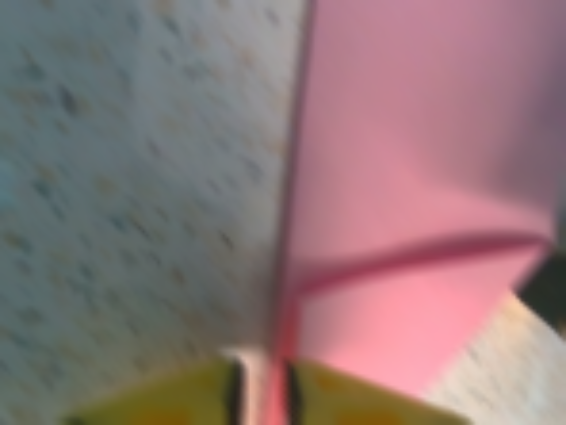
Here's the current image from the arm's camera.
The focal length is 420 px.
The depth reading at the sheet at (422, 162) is 10.7 centimeters.
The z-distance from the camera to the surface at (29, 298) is 7.1 centimeters.
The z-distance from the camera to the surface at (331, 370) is 8.1 centimeters.
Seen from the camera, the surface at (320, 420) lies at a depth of 6.3 centimeters.
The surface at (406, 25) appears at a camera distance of 9.2 centimeters.
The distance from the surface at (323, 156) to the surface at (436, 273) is 5.4 centimeters.
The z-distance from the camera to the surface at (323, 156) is 9.2 centimeters.
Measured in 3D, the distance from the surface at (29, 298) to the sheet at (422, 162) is 9.2 centimeters.
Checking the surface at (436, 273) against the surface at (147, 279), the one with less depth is the surface at (147, 279).
